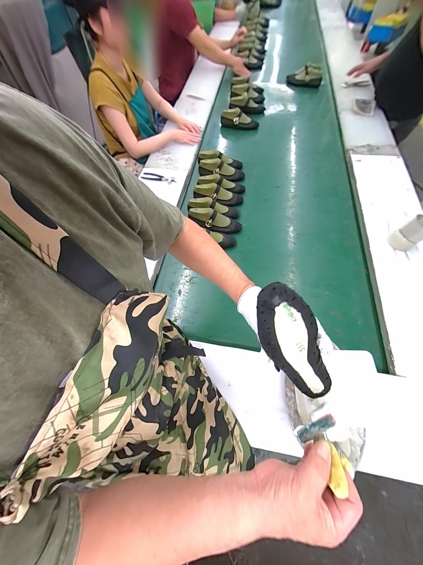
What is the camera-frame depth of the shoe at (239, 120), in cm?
132.8
